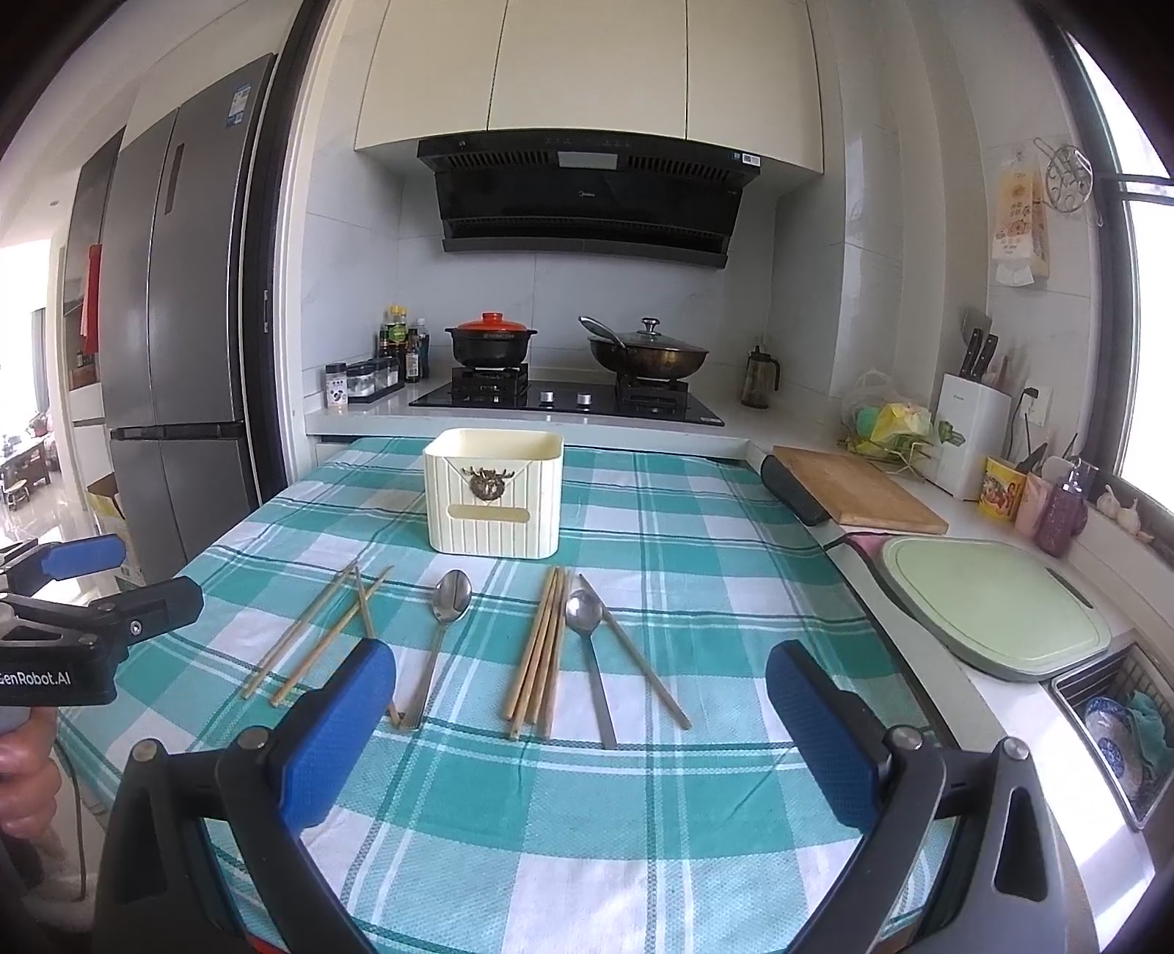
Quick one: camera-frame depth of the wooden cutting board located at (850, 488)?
~605 mm
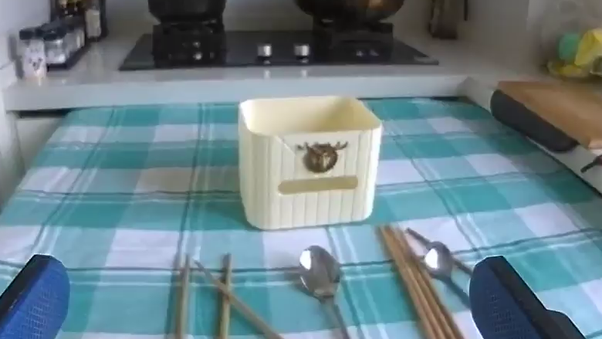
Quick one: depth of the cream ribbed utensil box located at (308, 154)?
~523 mm
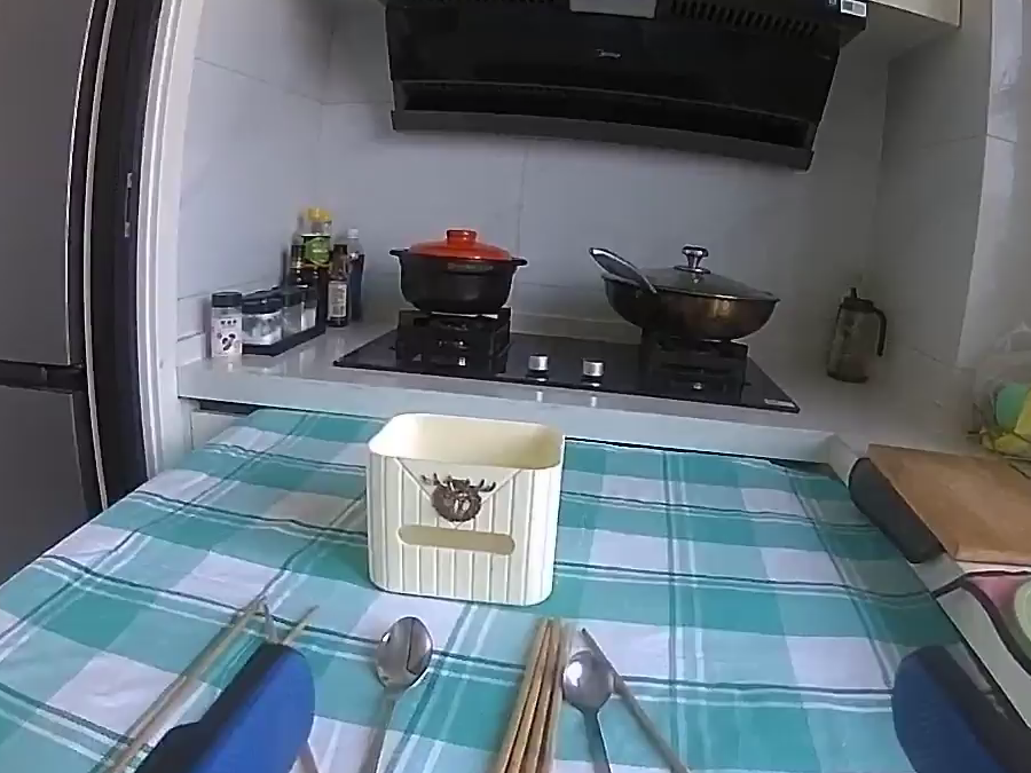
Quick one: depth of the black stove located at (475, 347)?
~1194 mm
